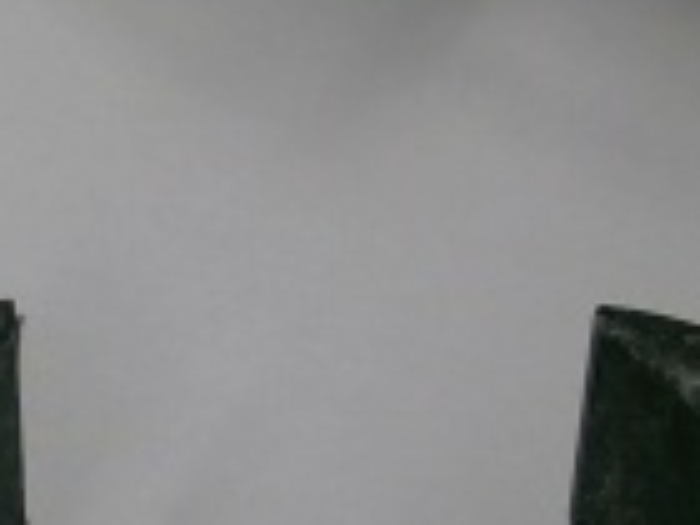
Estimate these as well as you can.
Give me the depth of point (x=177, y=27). Close to 24.6 cm.
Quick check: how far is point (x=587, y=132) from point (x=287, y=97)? approx 7.6 cm
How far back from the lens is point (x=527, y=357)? The camera is 23.0 cm from point (x=527, y=357).
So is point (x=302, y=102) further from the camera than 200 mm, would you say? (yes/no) Yes.
